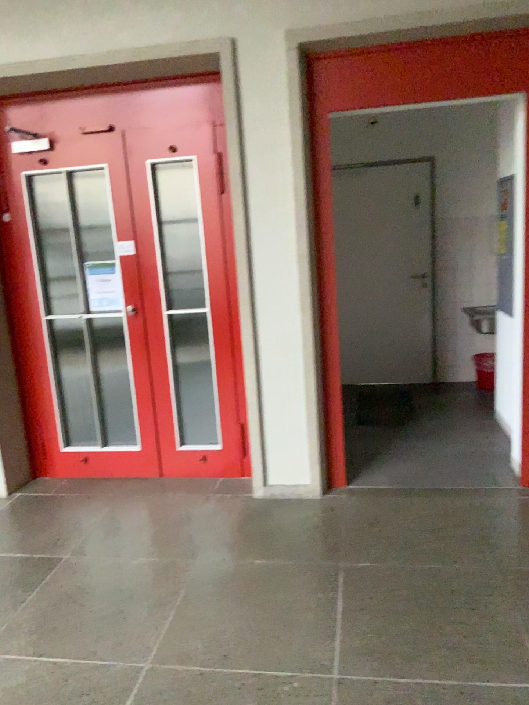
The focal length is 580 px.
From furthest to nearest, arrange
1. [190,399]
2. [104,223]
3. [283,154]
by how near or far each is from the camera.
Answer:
[190,399], [104,223], [283,154]

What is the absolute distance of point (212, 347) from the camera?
347cm

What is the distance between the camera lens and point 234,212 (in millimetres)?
3125

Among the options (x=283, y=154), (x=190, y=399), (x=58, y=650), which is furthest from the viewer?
(x=190, y=399)

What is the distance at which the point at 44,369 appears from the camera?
3.70 m

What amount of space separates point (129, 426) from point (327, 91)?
229 centimetres

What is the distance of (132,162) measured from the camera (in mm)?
3385

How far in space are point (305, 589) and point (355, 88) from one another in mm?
2432

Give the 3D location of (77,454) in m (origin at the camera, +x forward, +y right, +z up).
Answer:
(3.80, -1.21, -0.71)

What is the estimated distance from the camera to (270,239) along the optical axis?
10.2 feet

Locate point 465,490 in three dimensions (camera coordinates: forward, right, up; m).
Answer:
(3.28, 1.14, -0.82)

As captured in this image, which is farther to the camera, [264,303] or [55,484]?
[55,484]

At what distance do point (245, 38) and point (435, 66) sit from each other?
3.16ft

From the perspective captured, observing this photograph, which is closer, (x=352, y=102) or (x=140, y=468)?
(x=352, y=102)

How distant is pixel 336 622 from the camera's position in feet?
7.40

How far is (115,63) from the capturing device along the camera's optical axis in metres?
3.04

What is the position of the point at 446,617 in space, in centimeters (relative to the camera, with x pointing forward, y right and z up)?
(224, 70, -104)

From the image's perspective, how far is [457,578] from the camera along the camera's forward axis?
8.13ft

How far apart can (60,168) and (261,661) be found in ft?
9.30

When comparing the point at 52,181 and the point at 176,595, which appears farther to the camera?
the point at 52,181

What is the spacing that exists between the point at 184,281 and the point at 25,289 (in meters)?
1.01

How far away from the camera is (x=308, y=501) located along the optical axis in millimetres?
3303

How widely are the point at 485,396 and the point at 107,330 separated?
303cm
